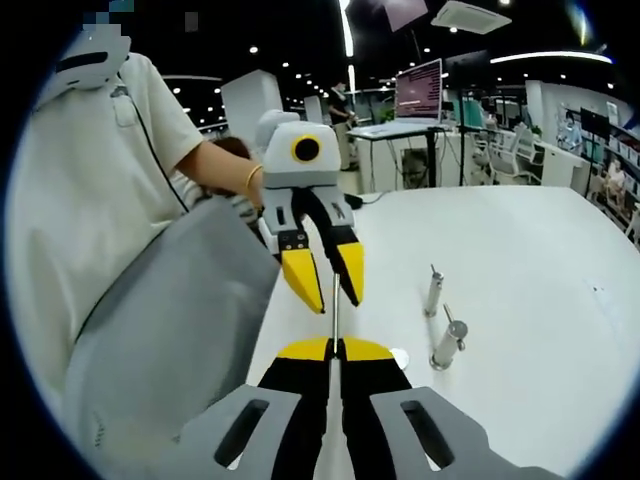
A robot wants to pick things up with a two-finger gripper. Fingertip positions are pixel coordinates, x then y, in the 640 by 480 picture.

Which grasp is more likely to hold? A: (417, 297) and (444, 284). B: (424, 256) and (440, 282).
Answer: A

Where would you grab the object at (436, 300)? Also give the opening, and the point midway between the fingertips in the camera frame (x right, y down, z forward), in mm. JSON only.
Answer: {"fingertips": [[420, 295], [445, 291]], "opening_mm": 32, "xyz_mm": [119, 56, 219]}

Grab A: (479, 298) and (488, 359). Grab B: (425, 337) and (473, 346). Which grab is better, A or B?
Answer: B

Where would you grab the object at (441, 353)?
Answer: [[422, 361], [471, 329]]

